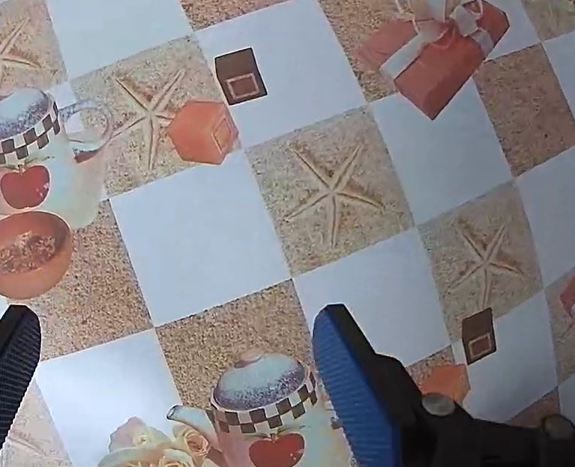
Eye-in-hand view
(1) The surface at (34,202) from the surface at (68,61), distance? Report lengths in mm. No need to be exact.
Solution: About 73 mm
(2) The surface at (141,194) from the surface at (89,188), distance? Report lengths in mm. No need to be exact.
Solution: About 25 mm
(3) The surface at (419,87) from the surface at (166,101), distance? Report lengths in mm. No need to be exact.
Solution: About 127 mm
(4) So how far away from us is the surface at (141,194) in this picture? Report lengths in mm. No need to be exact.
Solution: About 202 mm
